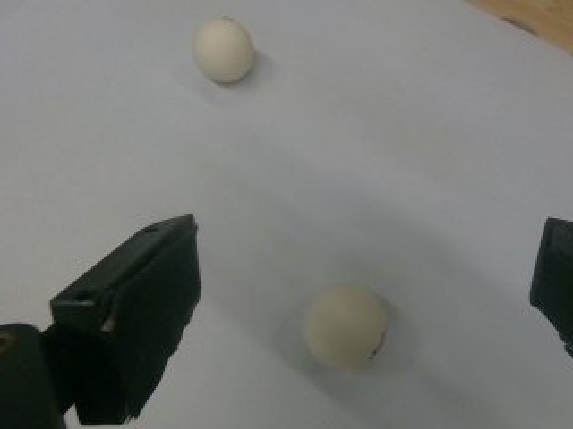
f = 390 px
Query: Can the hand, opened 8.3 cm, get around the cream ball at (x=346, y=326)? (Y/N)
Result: Y
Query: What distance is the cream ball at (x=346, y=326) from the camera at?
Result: 17.3 cm
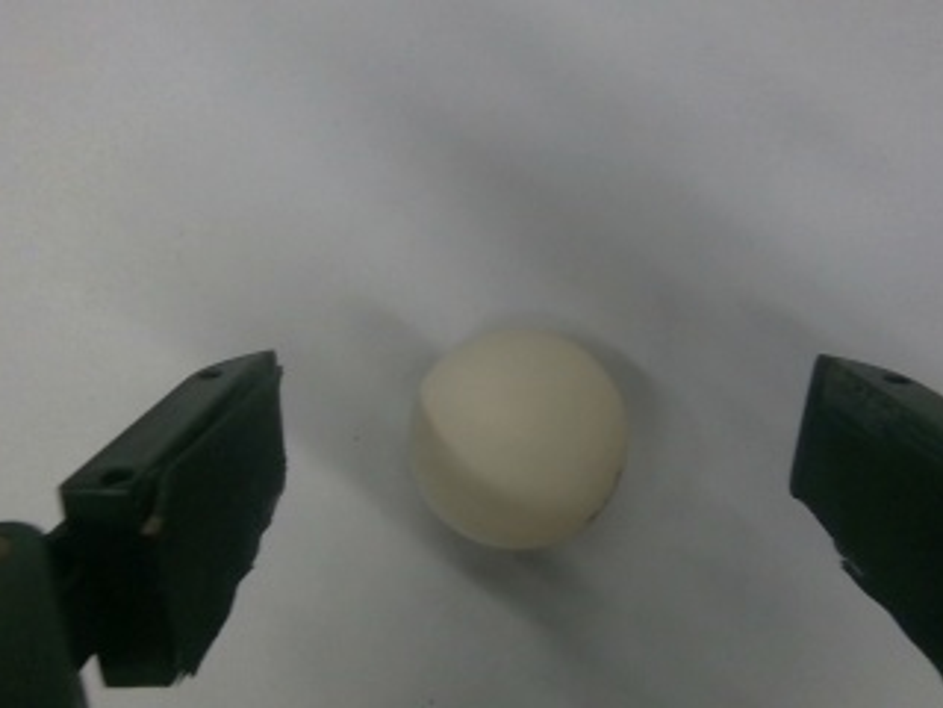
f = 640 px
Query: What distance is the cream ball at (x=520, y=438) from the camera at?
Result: 10.2 cm
